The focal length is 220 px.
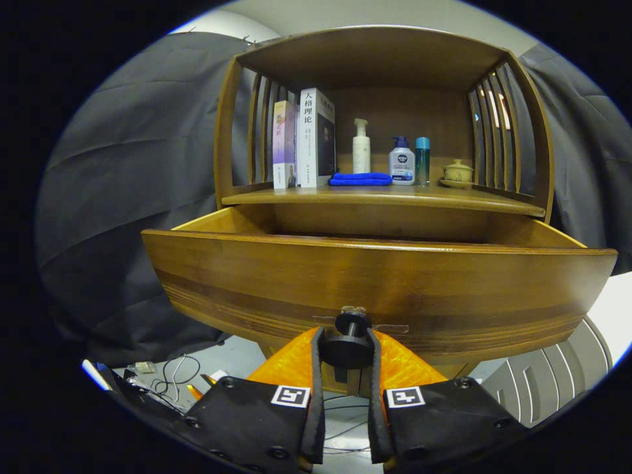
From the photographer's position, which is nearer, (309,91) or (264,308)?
(264,308)

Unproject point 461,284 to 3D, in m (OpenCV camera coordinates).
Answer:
(0.097, 0.037, 0.118)

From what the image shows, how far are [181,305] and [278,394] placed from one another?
23.6 cm

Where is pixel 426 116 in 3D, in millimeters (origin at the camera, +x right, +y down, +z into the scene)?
(295, -405, 466)

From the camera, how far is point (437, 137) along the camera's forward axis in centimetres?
47.5

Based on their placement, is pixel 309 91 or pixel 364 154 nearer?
pixel 309 91

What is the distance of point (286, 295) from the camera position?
16.6 cm

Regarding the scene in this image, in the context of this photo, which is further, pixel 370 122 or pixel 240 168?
pixel 240 168

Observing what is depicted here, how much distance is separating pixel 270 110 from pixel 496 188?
1.924 ft

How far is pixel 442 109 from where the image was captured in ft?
1.435

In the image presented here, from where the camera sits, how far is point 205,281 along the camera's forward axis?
19.4 cm

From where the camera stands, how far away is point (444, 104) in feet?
1.403

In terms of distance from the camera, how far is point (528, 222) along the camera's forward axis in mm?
198

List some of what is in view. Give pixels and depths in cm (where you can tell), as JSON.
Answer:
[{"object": "small lidded cup", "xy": [457, 172], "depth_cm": 40.4}, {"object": "drawer", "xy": [378, 283], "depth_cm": 13.7}, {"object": "knob", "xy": [346, 349], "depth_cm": 11.4}, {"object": "countertop", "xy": [385, 195], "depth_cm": 27.1}, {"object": "cabinet", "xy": [385, 52]}, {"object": "cloth", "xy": [360, 178], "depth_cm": 43.6}]

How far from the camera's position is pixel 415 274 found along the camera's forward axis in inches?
5.00

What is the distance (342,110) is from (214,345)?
4.319 feet

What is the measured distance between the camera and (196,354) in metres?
0.841

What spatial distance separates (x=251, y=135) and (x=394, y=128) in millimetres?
388
